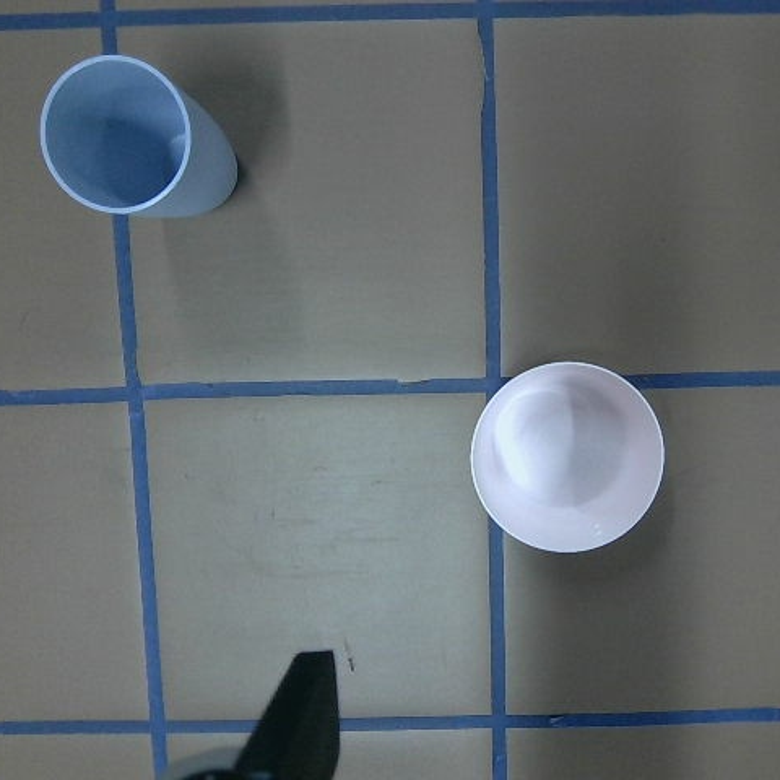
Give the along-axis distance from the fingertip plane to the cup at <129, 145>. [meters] about 0.317 m
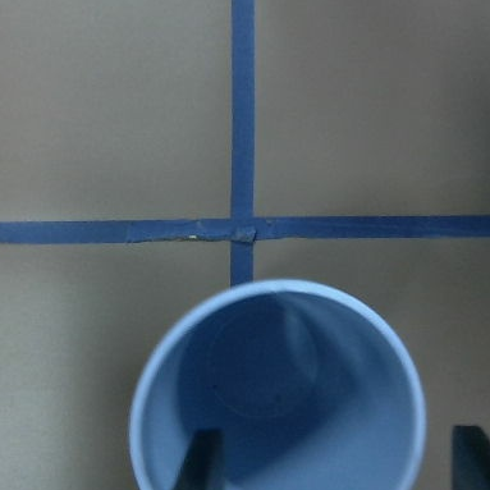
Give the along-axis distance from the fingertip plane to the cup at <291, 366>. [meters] about 0.130 m
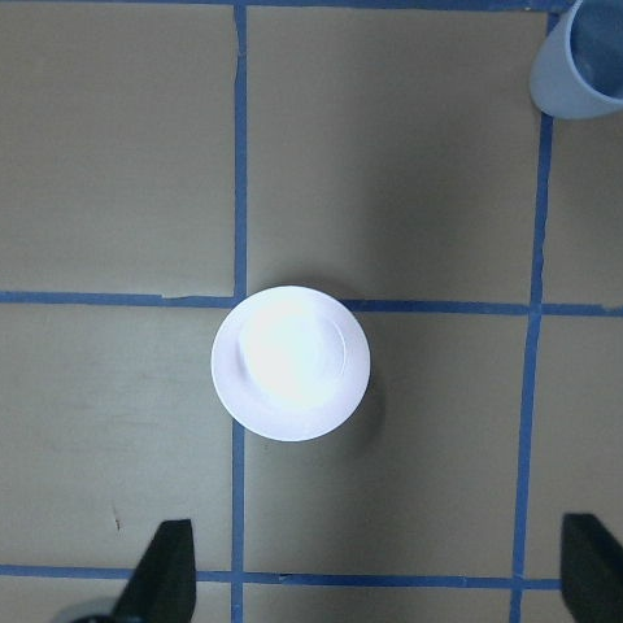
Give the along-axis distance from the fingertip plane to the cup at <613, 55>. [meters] about 0.306 m
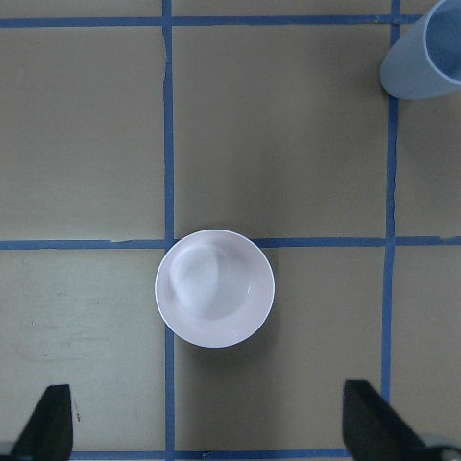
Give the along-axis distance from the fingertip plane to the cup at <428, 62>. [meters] about 0.238 m
